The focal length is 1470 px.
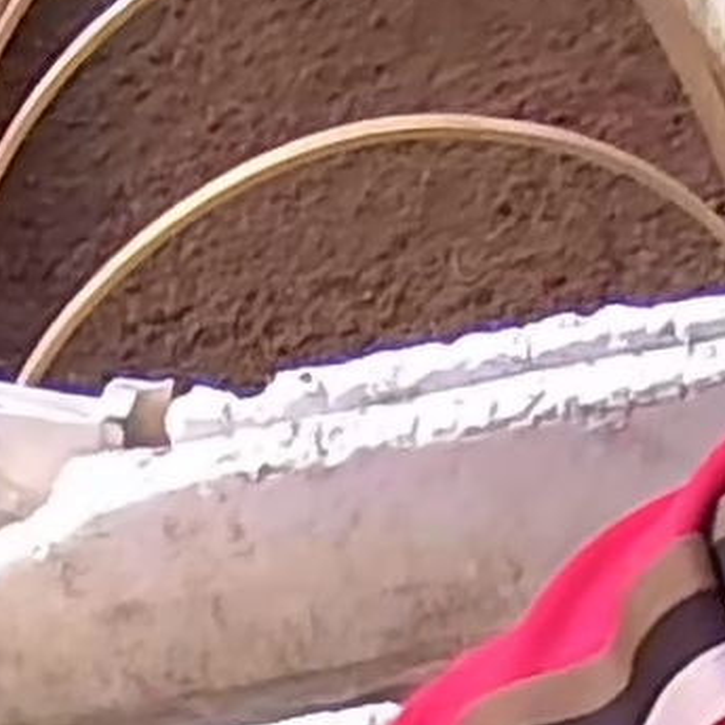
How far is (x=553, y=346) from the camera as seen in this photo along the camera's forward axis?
1.651ft

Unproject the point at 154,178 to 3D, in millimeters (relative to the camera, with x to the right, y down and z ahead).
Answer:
(-116, -103, 823)

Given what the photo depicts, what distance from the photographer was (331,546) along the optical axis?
519 mm

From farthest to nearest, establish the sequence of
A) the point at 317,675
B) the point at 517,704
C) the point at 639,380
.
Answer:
the point at 317,675 > the point at 639,380 > the point at 517,704

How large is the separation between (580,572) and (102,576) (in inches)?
10.22

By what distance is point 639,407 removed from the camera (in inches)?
19.52

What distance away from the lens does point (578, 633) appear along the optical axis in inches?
10.98

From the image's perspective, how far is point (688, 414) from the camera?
1.635 ft

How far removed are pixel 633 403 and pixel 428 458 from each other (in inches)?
2.81

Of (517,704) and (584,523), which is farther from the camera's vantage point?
(584,523)

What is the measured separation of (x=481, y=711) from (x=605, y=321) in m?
0.249

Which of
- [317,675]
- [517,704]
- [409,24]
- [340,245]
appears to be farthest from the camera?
[409,24]

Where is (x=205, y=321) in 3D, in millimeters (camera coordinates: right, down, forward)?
(-75, -19, 696)

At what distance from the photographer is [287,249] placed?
2.381 ft

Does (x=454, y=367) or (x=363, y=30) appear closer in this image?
(x=454, y=367)

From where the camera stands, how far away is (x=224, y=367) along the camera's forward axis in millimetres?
676

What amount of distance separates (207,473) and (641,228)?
27.3 cm

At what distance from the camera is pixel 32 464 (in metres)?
0.533

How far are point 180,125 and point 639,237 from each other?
0.324 meters

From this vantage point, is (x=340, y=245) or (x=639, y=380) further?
(x=340, y=245)

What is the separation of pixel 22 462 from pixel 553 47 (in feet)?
1.429

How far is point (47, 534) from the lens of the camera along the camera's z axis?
50.5 centimetres

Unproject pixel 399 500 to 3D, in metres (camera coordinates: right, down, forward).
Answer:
(0.013, 0.048, 0.510)
